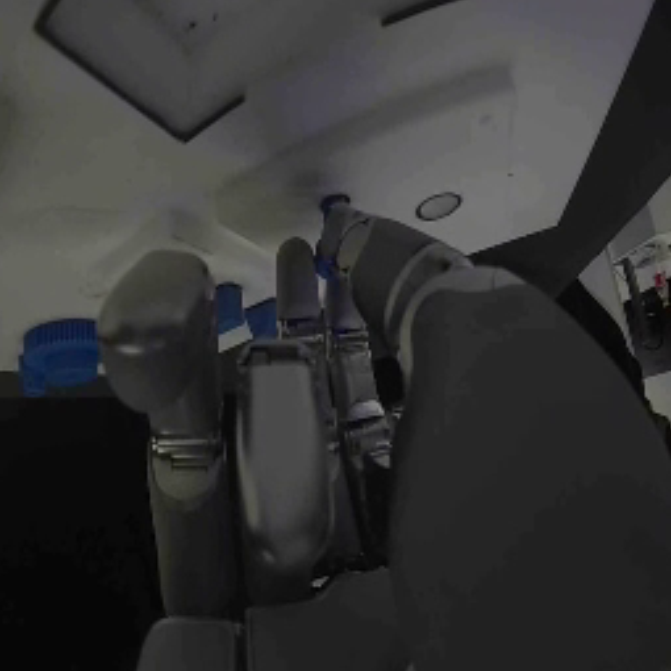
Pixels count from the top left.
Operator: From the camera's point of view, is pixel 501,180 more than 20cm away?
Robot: no
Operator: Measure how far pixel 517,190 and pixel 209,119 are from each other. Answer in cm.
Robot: ~15.3cm
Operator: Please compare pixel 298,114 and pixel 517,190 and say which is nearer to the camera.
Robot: pixel 298,114
